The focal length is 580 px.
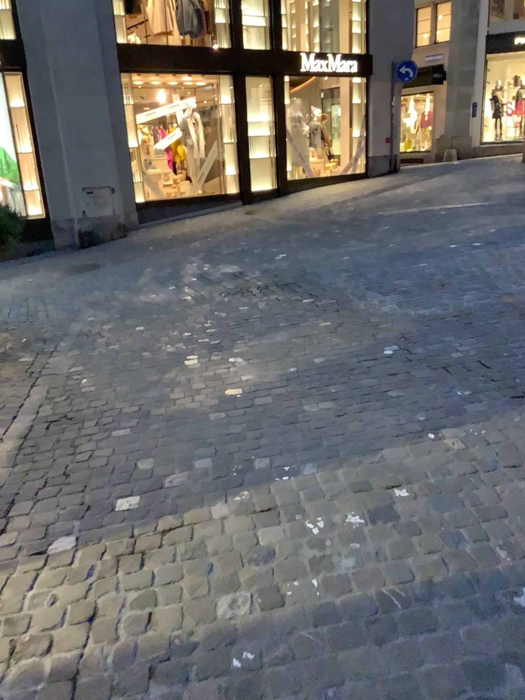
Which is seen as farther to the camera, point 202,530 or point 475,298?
point 475,298

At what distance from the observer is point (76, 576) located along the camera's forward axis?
1993 millimetres

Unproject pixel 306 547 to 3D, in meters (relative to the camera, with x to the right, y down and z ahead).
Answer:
(0.15, 0.70, 2.00)

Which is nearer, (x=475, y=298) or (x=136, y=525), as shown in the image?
(x=136, y=525)

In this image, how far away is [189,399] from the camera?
3.43m

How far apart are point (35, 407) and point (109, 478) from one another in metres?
1.23

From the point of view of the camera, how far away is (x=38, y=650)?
169cm

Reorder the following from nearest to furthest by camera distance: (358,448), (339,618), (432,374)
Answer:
1. (339,618)
2. (358,448)
3. (432,374)

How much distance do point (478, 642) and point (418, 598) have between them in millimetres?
210

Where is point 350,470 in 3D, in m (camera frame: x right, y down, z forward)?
(0.37, 0.54, 2.44)

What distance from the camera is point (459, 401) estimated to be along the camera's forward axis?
293cm

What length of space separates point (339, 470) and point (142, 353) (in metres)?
2.36

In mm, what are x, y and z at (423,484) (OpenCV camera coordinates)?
(632, 551, 2268)

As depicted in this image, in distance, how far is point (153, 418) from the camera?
3.22 meters

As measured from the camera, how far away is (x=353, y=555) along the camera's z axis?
6.31 feet

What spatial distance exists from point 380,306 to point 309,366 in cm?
139

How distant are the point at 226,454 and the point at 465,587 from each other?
1.28 meters

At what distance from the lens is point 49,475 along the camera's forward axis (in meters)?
2.73

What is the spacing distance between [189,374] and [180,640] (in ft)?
7.44

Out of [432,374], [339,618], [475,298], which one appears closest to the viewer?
[339,618]

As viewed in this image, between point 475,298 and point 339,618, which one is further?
point 475,298

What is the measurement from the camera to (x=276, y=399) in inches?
129

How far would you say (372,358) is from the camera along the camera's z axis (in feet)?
12.1
